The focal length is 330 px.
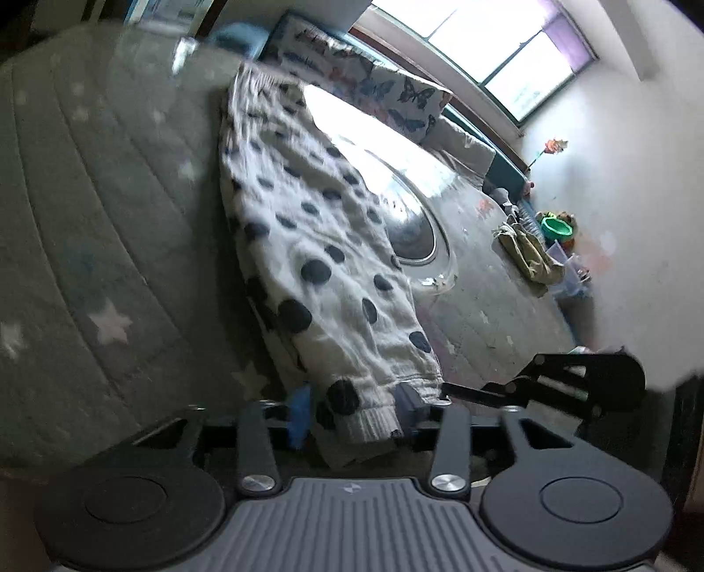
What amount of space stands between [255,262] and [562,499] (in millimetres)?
186

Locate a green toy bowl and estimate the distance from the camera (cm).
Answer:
[557, 227], 212.7 cm

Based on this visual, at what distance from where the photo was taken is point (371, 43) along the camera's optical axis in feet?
5.712

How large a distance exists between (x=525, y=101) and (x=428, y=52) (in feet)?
4.001

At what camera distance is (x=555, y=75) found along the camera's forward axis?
220.9cm

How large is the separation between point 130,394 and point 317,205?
0.239 m

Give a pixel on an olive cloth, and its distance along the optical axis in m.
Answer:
[528,255], 0.712 m

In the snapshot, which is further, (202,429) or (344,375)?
(344,375)

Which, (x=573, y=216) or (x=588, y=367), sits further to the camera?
(x=573, y=216)

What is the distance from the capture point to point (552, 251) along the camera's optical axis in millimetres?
1988

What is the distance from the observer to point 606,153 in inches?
73.70

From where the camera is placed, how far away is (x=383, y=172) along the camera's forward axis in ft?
1.617

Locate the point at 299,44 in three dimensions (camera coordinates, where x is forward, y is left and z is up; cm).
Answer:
(134.2, 29.4, 146.1)

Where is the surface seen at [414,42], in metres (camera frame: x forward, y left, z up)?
(1.996, -0.498, 2.205)

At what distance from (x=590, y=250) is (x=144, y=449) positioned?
2660mm

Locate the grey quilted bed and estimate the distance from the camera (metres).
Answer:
(88, 220), 0.161 metres

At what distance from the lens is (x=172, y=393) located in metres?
0.152

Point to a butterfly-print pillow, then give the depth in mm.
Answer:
(383, 88), 1642 mm

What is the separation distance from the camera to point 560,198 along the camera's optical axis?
88.51 inches

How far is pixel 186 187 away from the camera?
0.752 feet

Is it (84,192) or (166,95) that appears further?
(166,95)
